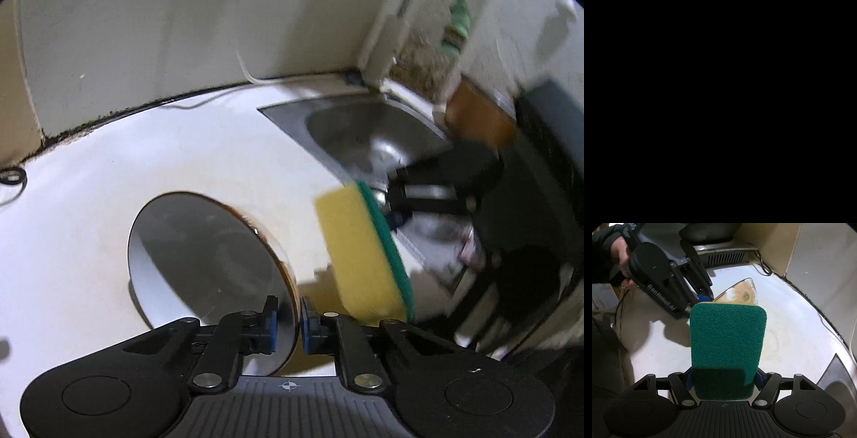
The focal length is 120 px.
In this image, the depth of point <783, 401> is roughly 0.055 m.
Of point <796, 297> and point <710, 323>, nearest the camera position is point <710, 323>.
For point <741, 255> versus the yellow-and-green sponge at <727, 348>, closer to the camera is the yellow-and-green sponge at <727, 348>.
